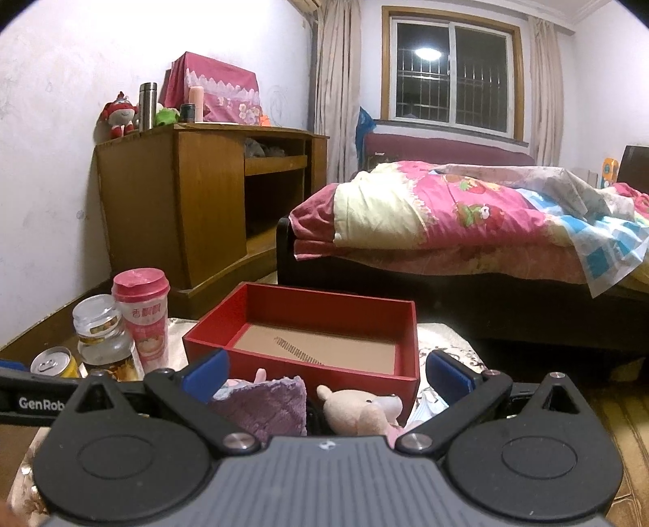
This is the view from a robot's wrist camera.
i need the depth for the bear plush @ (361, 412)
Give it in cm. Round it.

23 centimeters.

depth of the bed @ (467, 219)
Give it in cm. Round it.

53 centimeters.

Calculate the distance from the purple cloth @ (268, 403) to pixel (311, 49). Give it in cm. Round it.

324 centimeters.

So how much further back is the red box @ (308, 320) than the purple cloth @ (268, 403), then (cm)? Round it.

28 centimeters.

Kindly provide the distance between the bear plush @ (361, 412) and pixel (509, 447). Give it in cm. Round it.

19 centimeters.

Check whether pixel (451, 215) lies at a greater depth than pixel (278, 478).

Yes.

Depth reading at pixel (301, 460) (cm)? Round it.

5 centimeters.

